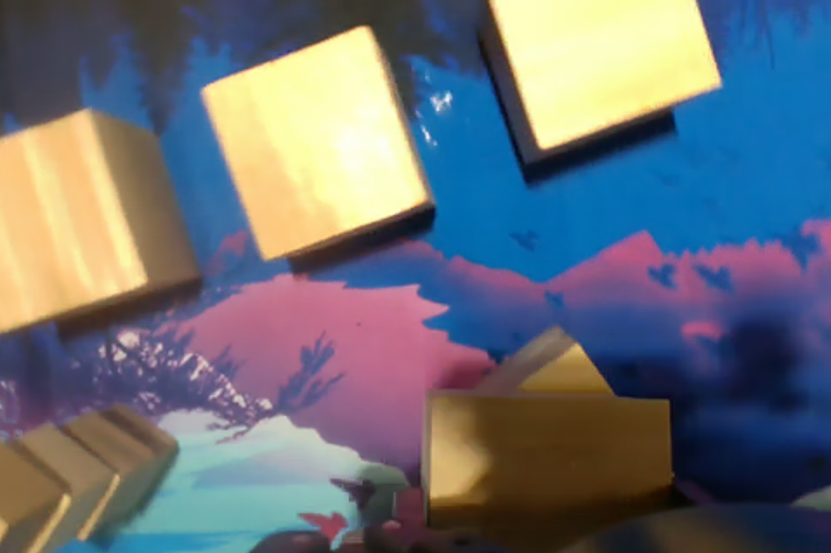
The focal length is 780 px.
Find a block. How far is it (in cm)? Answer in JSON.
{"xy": [314, 137], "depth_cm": 25.7}
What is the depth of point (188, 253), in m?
0.313
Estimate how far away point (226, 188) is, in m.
0.317
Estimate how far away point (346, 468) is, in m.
0.329
